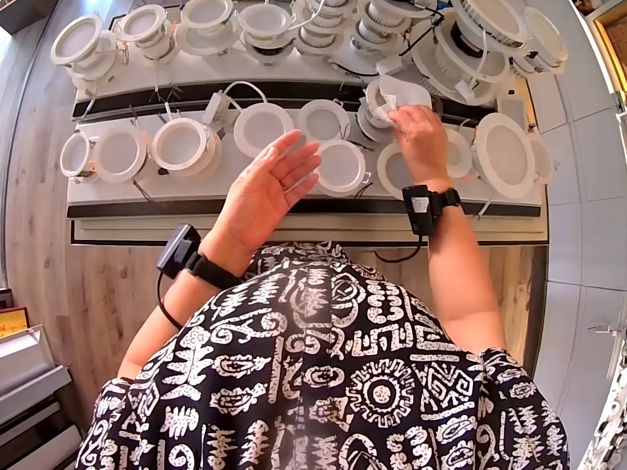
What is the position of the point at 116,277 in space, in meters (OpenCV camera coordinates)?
(-0.916, 0.199, 1.209)

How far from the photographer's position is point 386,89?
1.487ft

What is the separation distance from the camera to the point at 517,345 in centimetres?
158.4

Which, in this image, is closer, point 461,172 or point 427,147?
point 427,147

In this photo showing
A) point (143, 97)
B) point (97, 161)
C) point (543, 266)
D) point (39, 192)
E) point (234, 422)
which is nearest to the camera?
point (234, 422)

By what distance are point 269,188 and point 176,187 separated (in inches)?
6.90

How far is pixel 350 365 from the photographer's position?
206 mm

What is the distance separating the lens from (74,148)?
16.22 inches

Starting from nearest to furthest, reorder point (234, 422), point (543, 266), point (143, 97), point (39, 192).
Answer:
point (234, 422), point (143, 97), point (39, 192), point (543, 266)

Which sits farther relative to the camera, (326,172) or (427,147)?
(326,172)

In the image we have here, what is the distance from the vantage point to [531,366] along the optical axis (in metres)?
1.622

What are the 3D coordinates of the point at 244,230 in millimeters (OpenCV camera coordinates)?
(-79, -6, 345)

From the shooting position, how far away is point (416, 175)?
1.410ft

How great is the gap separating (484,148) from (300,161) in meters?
0.353

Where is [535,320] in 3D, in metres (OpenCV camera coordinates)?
(1.511, 0.572, 1.618)

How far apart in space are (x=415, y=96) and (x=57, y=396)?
1.963 metres

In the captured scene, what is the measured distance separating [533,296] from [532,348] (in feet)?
1.241

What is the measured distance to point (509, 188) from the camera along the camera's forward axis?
19.79 inches

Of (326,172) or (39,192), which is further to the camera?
(39,192)

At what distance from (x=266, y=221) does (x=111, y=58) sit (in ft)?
1.637

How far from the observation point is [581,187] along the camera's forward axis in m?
1.265

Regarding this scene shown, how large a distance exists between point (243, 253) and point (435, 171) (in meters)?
0.290

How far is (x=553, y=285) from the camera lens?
1482mm
